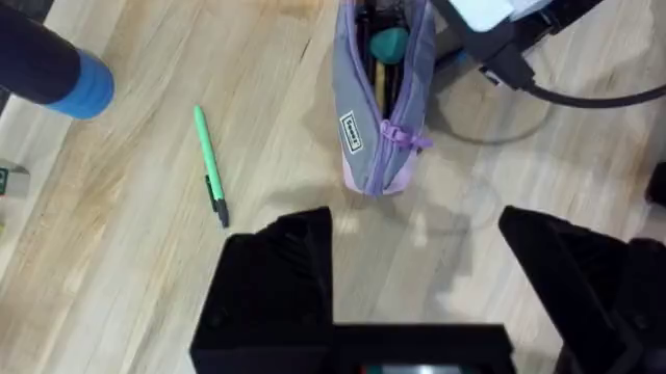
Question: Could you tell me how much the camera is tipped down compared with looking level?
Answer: 84°

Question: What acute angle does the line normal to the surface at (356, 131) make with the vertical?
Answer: 58°

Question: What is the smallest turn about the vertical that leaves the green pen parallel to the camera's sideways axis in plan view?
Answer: 74°

